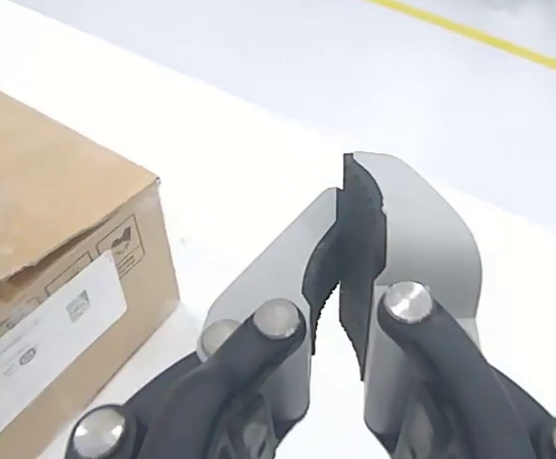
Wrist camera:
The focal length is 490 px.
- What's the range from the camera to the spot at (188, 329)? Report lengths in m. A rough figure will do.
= 0.45
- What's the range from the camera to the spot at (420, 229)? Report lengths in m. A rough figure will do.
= 0.09
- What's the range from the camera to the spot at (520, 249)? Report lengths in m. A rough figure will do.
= 0.52
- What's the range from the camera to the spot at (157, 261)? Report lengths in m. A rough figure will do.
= 0.40
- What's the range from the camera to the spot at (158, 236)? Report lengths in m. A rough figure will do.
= 0.38
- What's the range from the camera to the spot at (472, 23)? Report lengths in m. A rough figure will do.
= 2.11
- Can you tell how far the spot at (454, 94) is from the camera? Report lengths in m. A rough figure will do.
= 1.75
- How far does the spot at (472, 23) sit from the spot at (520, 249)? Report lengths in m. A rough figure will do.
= 1.97
